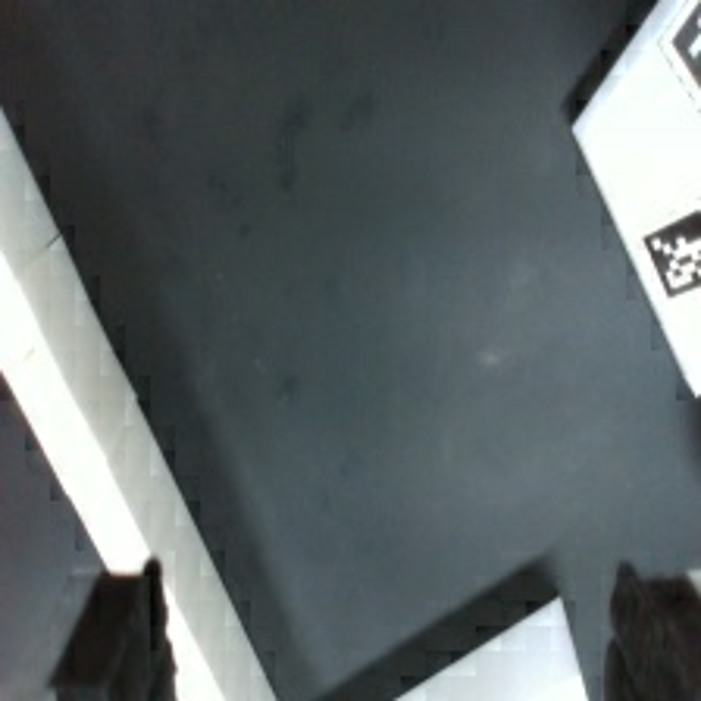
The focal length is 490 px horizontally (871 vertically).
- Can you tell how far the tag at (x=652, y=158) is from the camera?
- 0.18 meters.
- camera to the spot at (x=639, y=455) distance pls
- 0.23 meters.
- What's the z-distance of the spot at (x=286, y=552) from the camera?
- 0.25 meters.
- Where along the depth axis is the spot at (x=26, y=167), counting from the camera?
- 0.20 meters.
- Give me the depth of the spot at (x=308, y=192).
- 0.20 meters.
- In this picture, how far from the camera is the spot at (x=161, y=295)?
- 0.22 meters.
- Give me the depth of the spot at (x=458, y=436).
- 0.23 meters.
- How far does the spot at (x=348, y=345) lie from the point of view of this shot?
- 0.22 meters.
